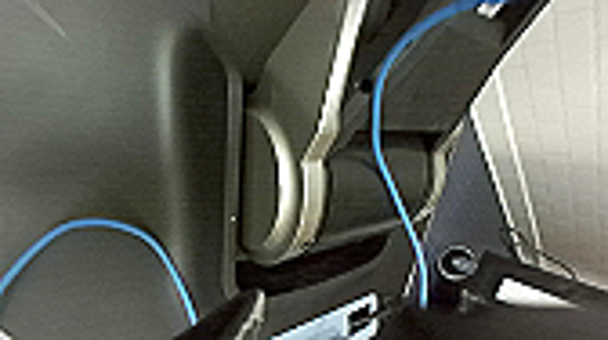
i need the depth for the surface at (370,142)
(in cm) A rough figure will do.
About 22 cm.
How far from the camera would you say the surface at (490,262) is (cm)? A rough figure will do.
Roughly 105 cm from the viewpoint.
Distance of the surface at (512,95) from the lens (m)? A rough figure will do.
I'd estimate 1.03 m.
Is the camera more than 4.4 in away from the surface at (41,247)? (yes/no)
Yes
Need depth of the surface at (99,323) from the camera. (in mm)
That's 210 mm.
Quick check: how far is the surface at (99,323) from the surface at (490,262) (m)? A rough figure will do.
The distance is about 1.14 m.
